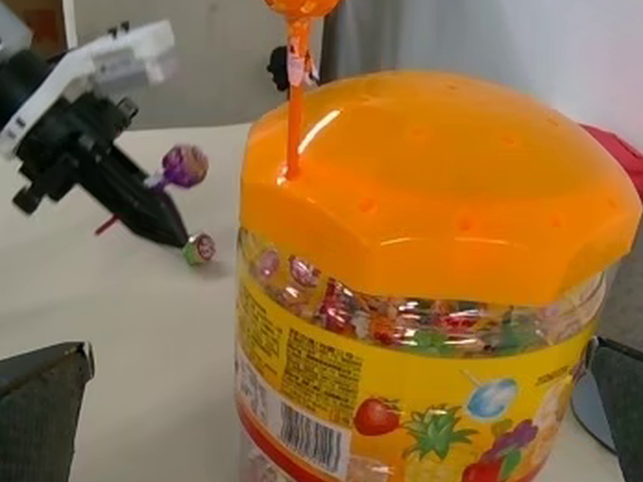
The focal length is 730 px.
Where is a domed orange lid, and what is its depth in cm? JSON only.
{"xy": [442, 185], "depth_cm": 22.6}
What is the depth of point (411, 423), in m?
0.254
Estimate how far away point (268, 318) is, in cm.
26.0
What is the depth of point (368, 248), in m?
0.222
